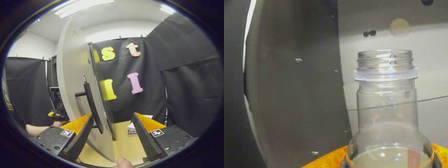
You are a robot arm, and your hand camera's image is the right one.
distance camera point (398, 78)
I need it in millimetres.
90 millimeters
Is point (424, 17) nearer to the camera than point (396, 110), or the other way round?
point (396, 110)
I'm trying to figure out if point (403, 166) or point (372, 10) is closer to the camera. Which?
point (403, 166)
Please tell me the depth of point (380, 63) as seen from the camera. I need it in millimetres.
93 millimeters
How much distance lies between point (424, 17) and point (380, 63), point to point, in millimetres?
252 millimeters
